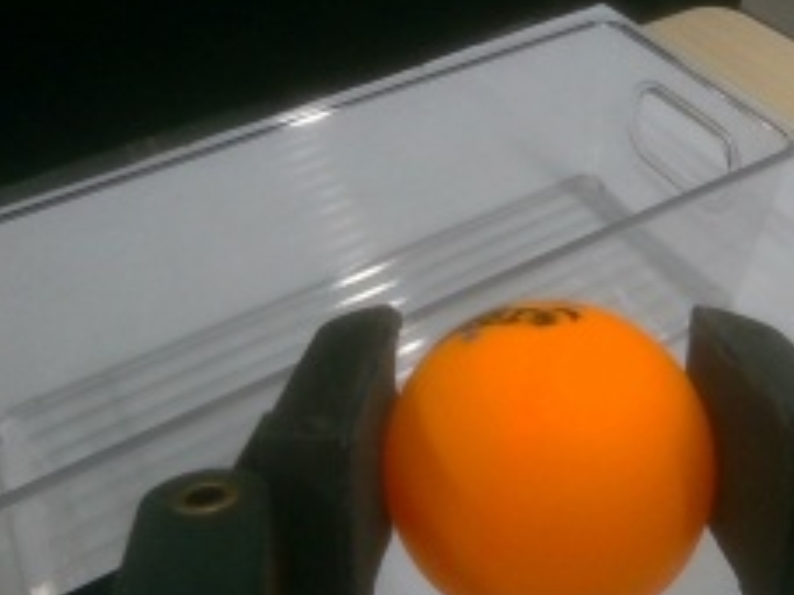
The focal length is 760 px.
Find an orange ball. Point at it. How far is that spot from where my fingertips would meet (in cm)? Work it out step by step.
Where the fingertips would meet: at (534, 359), depth ≈ 11.2 cm
Orange ball: at (550, 439), depth ≈ 7.4 cm
Ahead = object depth − fingertip depth = 7.4 − 11.2 = -3.8 cm
Right of the fingertips ≈ -0.1 cm
Down from the fingertips ≈ 0.6 cm
Total distance = √(ahead² + right² + down²) = √((-3.8)² + (-0.1)² + 0.6²) = 3.8 cm
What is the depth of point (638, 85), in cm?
28.5
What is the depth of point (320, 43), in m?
1.128
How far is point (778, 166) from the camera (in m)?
0.227
